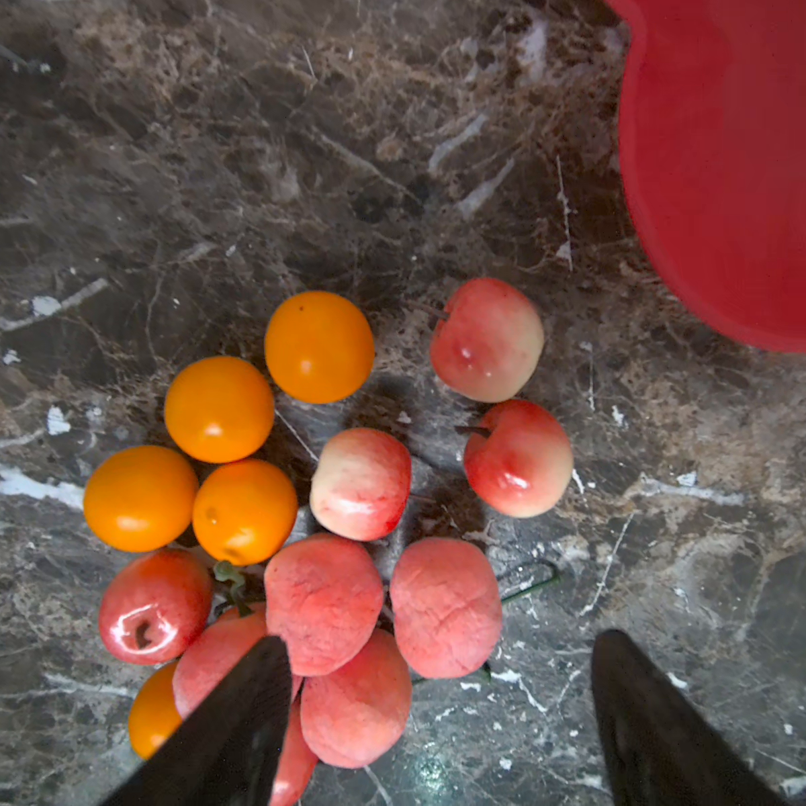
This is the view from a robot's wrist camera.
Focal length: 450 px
Do you know how wide the pink-red peach seen at (x=446, y=600) is? Round it. ~3 centimetres
